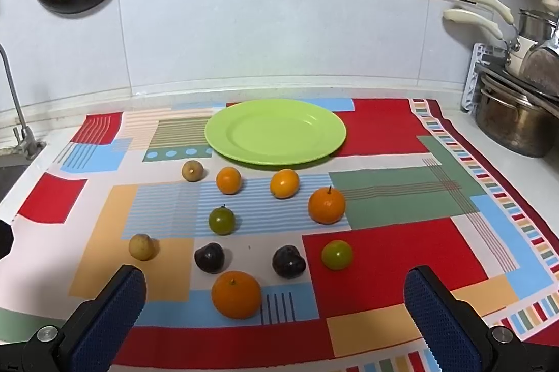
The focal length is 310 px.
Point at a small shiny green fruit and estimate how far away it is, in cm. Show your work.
Pixel: (336, 256)
Edges: (322, 262), (351, 248)
Size in the image = √((351 - 322)² + (262 - 248)²) = 32 px
True size ≈ 3.0 cm
Distance from the camera = focal length × true size / size in the image = 310 × 3.0 / 32 = 29.1 cm
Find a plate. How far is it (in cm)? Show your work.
Pixel: (263, 132)
Edges: (205, 132), (345, 132)
Size in the image = 345 - 205 = 140 px
True size ≈ 21.6 cm
Distance from the camera = focal length × true size / size in the image = 310 × 21.6 / 140 = 47.8 cm
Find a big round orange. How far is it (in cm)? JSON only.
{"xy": [235, 290], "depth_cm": 23.0}
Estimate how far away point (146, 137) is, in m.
0.50
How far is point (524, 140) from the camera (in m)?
0.45
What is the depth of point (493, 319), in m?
0.22
